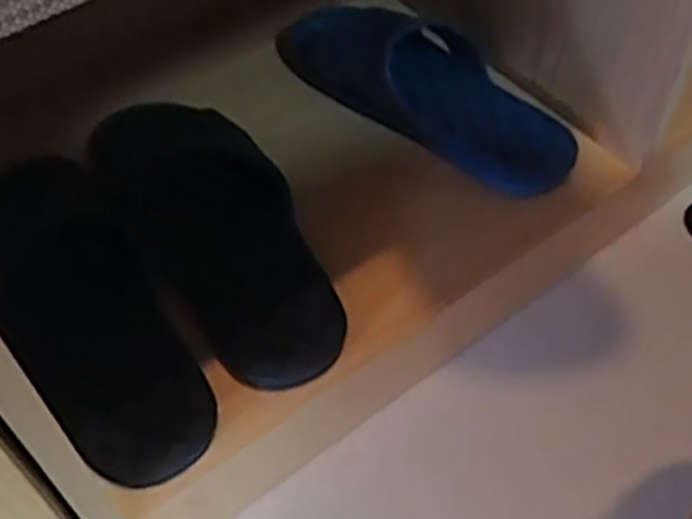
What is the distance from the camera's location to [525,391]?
25.27 inches

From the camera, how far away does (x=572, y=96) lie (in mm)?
680

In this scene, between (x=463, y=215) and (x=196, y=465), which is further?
(x=463, y=215)

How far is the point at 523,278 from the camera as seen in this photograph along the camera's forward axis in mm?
655

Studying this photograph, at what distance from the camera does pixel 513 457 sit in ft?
1.979

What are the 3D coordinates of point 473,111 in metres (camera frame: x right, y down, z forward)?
(0.105, -0.120, 0.680)

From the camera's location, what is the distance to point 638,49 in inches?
26.11

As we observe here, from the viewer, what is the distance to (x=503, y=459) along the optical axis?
1.976 feet

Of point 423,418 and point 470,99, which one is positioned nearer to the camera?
point 423,418

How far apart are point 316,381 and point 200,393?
0.249 ft

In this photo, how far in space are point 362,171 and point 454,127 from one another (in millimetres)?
87

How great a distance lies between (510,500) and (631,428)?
0.115 m

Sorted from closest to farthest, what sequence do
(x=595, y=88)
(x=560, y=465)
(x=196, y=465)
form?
(x=196, y=465) → (x=560, y=465) → (x=595, y=88)

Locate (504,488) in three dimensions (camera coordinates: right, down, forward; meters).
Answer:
(0.117, 0.168, 0.587)

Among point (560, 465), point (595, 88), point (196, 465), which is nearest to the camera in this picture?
point (196, 465)

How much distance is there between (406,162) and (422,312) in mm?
136

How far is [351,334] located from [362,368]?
0.095 feet

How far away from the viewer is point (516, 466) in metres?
0.599

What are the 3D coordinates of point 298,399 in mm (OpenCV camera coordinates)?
(-31, 93, 543)

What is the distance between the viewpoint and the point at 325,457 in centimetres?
59.8

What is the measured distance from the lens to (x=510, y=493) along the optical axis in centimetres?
58.5

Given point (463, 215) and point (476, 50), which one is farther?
point (476, 50)

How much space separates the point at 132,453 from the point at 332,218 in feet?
0.747
